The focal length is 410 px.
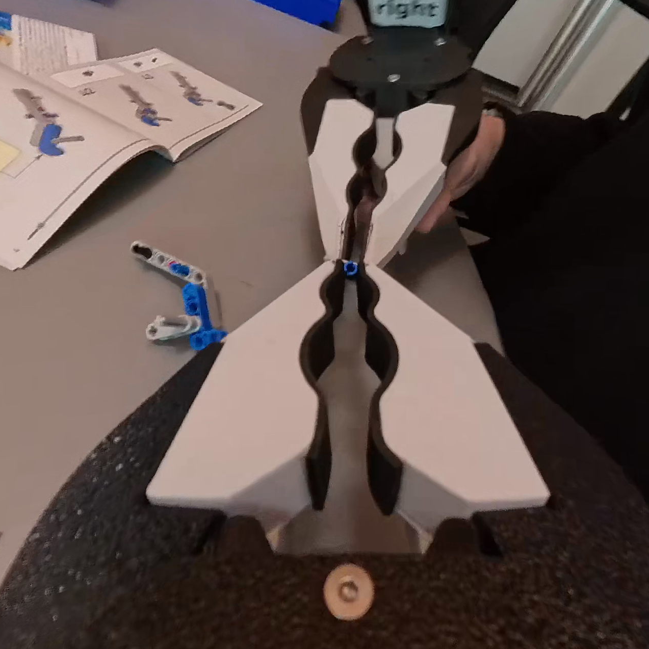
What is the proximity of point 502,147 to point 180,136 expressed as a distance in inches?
8.99

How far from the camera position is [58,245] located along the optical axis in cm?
21.1

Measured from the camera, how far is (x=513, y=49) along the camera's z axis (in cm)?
336.8

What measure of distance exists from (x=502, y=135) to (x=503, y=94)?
411.3cm

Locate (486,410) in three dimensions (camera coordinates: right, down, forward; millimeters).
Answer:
(32, 16, 79)

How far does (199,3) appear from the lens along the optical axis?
1.531 feet

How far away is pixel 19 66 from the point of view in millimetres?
283

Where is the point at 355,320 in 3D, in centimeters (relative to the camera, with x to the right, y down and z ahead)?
(1.9, -0.3, 24.2)

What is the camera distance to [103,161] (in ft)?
0.734

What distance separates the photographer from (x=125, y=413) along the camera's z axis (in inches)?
6.80

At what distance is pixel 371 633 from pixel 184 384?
5.7 cm

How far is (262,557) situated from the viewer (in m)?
0.059

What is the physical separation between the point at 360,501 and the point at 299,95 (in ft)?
1.261

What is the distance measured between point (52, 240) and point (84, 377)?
8.1 centimetres

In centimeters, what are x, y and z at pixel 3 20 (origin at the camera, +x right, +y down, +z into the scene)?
(-22.4, -21.5, 29.7)

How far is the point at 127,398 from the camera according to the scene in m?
0.176

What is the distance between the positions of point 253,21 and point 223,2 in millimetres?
47

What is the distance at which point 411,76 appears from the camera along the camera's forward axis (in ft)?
0.656
